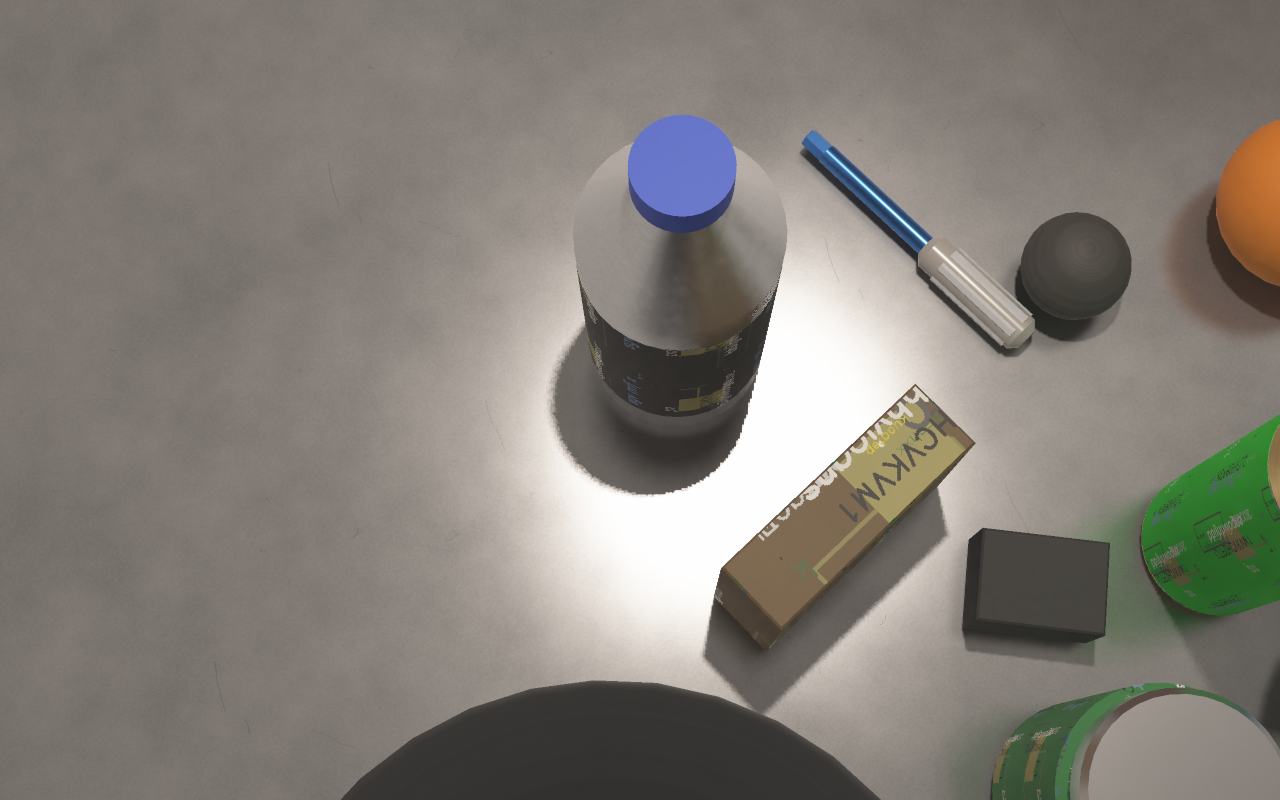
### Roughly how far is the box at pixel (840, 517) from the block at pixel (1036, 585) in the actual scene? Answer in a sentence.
The box at pixel (840, 517) and the block at pixel (1036, 585) sit about 8.8 cm from each other.

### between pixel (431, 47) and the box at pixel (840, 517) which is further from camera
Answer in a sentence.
Seen from the camera, of pixel (431, 47) and the box at pixel (840, 517) the further one is pixel (431, 47).

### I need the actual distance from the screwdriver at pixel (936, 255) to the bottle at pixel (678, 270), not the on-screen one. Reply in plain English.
Straight-line distance, the screwdriver at pixel (936, 255) to the bottle at pixel (678, 270): 16.9 cm.

